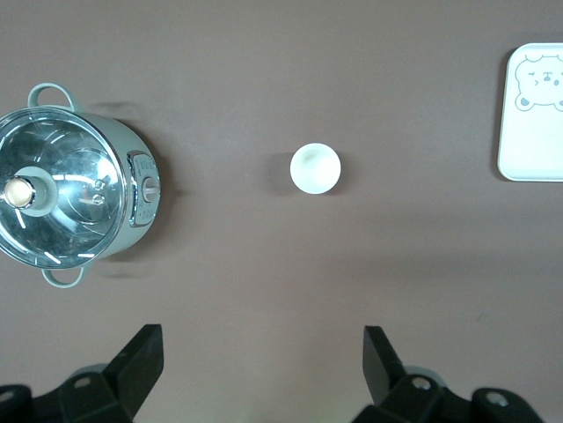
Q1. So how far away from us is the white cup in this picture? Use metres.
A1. 0.525

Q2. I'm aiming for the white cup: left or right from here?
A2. right

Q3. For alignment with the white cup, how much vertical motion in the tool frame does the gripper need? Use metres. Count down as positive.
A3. -0.110

